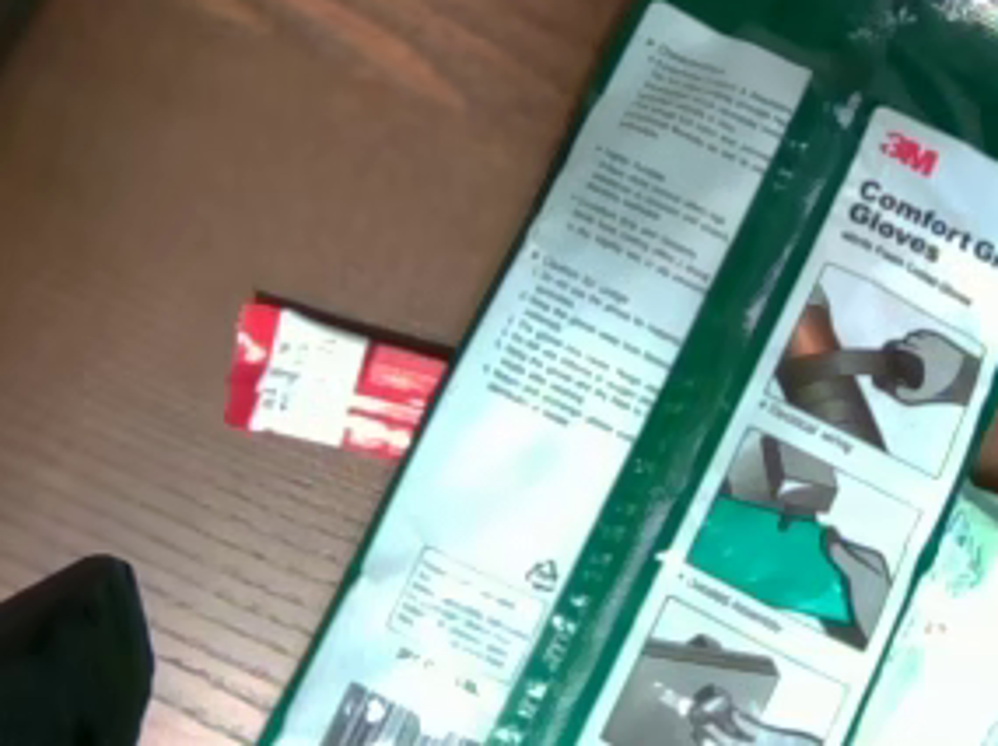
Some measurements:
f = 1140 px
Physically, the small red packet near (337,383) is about 5 centimetres in length.
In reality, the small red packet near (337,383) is 3 centimetres wide.
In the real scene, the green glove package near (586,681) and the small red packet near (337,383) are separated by 10 centimetres, point to point.
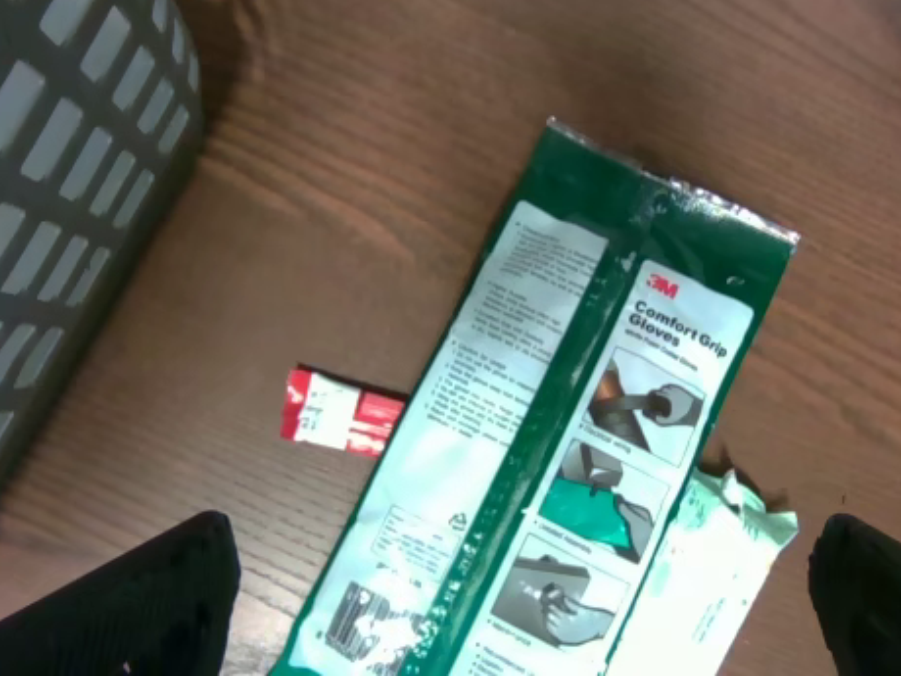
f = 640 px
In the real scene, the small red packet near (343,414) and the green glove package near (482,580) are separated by 10 centimetres, point to point.
